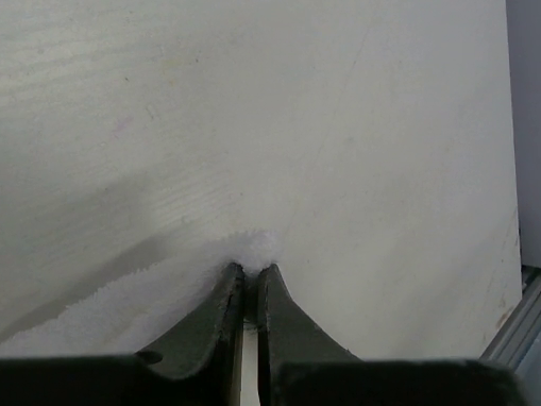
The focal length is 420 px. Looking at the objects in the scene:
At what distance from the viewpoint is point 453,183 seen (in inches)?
14.13

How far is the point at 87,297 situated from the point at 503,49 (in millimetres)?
412

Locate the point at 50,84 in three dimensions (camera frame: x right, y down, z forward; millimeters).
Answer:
(-83, -45, 157)

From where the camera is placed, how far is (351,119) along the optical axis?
26.5 centimetres

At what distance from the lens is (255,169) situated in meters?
0.223

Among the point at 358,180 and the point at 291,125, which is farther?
the point at 358,180

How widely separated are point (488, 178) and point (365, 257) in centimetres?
19.3

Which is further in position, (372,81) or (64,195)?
(372,81)

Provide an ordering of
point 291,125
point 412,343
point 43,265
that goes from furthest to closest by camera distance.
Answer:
point 412,343
point 291,125
point 43,265

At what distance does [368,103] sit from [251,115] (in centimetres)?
9.7

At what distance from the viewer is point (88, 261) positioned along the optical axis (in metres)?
0.175

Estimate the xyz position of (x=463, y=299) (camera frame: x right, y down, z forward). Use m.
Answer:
(0.190, 0.095, 0.402)

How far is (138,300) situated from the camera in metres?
0.191

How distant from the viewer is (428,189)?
0.334 metres

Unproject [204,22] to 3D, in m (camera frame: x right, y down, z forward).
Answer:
(-0.031, -0.084, 0.193)

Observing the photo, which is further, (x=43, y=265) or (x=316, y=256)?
(x=316, y=256)

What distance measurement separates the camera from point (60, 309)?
0.557ft

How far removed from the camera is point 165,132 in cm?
18.8

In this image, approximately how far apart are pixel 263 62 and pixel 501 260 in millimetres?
372

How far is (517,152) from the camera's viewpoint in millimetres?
490

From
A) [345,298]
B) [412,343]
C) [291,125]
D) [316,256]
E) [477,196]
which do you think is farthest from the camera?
[477,196]

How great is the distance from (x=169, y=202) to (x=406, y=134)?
19.2cm

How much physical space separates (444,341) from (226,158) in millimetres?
302
